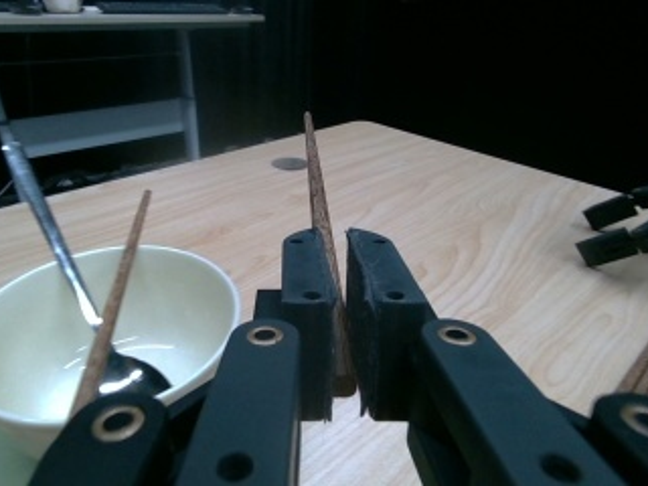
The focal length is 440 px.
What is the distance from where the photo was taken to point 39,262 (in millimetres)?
341

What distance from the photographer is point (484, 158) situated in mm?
650

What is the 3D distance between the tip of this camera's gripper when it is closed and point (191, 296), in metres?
0.153

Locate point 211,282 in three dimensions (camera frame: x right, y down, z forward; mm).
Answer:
(-61, 21, 233)

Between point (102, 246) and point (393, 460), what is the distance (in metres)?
0.292

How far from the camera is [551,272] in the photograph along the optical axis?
1.286 ft

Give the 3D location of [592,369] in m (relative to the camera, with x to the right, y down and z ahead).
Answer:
(0.171, 0.081, 0.293)

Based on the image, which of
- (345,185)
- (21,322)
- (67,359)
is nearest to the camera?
(21,322)

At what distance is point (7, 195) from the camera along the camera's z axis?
1575 mm

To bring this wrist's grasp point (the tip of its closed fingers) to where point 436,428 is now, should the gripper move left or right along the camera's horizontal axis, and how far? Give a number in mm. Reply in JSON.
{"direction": "right", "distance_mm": 18}

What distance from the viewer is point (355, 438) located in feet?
0.763

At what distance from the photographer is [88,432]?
53mm

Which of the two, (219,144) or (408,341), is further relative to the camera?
(219,144)

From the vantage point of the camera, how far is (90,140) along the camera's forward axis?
162.0 centimetres

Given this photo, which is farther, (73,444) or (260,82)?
(260,82)

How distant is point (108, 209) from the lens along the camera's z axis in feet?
1.410

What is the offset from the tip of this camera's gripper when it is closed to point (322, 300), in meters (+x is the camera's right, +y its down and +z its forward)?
(-0.001, 0.003, -0.033)

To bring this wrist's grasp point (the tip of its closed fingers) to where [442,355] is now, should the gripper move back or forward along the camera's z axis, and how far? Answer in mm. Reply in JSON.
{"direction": "back", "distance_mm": 45}

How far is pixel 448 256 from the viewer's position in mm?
400

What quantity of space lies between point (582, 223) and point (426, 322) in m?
0.474

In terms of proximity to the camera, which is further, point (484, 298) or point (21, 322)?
point (484, 298)

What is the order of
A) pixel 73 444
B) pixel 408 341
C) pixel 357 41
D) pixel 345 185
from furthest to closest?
pixel 357 41
pixel 345 185
pixel 408 341
pixel 73 444

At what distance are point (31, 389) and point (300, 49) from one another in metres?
2.246

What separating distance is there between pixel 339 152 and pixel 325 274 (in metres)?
0.551

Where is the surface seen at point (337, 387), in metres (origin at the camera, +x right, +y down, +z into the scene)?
(0.002, 0.028, 0.085)

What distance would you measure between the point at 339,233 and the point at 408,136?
0.360 metres

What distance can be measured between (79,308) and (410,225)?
1.020ft
